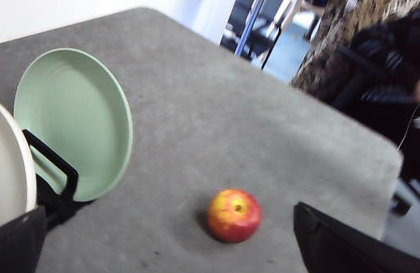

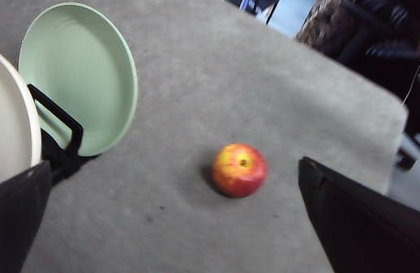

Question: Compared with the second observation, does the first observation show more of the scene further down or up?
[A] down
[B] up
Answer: [B]

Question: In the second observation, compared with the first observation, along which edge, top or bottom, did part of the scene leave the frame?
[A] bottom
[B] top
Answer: [B]

